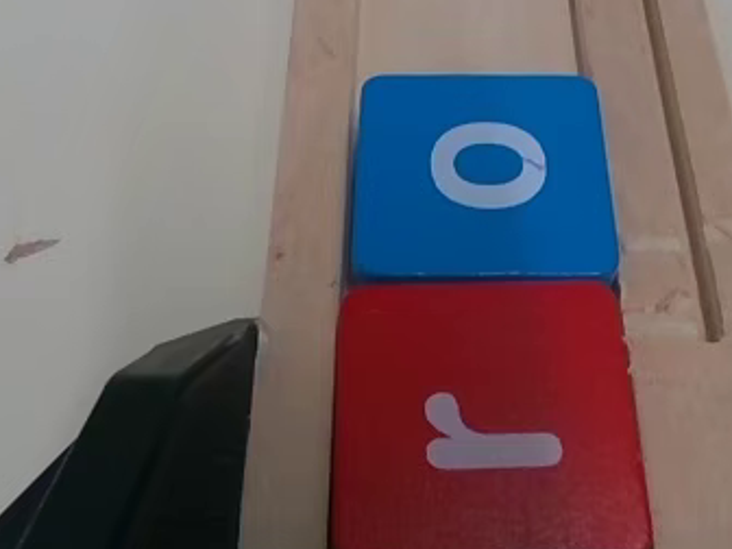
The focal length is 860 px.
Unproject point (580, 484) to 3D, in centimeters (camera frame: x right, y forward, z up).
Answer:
(1.9, 7.6, -1.9)

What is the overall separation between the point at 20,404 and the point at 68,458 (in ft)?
0.097

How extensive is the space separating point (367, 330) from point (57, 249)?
0.143 feet

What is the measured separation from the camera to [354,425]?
8.1 centimetres

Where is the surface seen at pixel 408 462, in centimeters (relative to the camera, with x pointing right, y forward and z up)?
(0.4, 7.9, -1.7)

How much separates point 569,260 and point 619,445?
0.020 m

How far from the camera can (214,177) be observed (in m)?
0.112

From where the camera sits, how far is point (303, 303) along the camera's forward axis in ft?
0.307

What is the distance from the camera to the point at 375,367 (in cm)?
8.4

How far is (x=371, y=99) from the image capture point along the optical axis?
0.101 metres

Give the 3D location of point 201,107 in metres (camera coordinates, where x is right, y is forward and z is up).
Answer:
(-0.021, 0.117, 0.022)

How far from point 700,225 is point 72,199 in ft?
0.248

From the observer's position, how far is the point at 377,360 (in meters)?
0.085

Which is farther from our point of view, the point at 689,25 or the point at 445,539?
the point at 689,25

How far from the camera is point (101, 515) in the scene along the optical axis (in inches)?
2.61

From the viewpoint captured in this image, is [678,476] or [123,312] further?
[123,312]

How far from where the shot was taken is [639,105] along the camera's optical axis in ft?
0.342

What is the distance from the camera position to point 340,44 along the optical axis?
0.367 feet

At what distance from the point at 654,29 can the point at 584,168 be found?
0.103 feet

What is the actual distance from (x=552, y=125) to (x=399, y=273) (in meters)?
0.026

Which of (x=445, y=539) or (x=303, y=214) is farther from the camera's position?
(x=303, y=214)
